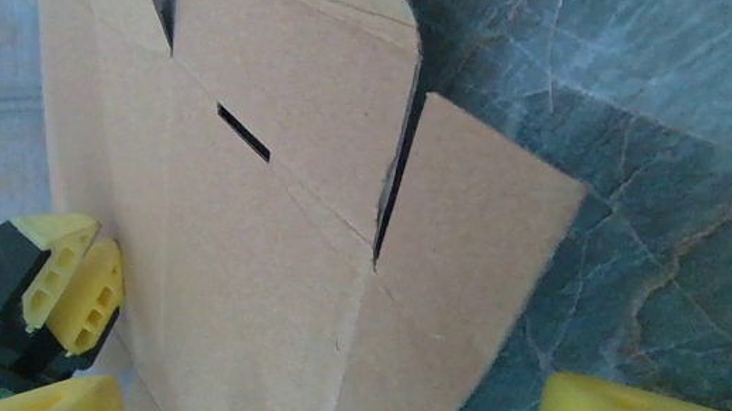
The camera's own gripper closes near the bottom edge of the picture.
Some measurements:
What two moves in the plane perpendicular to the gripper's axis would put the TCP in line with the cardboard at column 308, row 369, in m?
left by 0.006, down by 0.050
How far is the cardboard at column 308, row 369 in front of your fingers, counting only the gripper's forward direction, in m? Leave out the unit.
0.059
